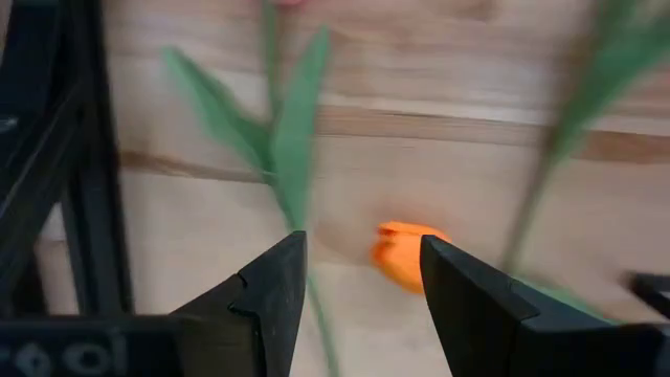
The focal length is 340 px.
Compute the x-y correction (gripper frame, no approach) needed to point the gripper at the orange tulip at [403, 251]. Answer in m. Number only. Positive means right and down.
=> (0.024, 0.035)
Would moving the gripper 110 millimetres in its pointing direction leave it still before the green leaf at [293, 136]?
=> Nope.
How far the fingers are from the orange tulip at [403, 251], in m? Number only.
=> 0.074
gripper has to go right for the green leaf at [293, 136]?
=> Nope.
